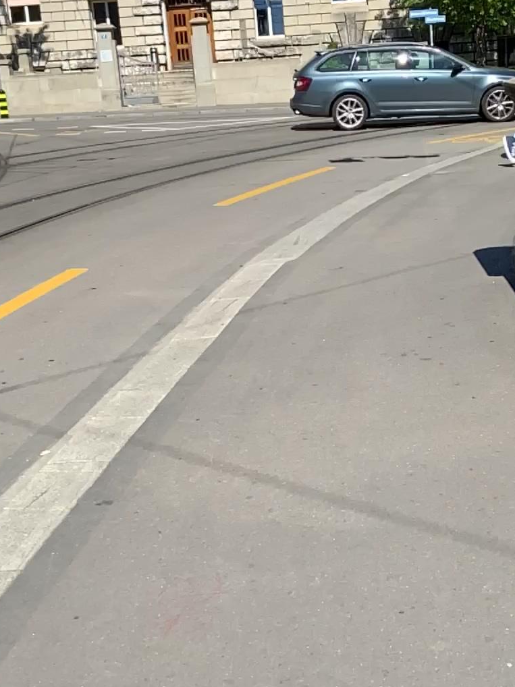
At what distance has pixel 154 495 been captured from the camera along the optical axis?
3488 mm

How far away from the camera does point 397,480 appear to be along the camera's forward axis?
3386 mm

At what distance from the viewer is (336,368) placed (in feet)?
14.8

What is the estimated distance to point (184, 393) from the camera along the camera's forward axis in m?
4.37

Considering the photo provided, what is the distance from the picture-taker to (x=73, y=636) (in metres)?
2.69

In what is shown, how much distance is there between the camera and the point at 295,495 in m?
3.37

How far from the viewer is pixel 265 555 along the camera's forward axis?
2.99m

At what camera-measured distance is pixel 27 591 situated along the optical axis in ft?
9.59

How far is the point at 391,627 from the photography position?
255 centimetres
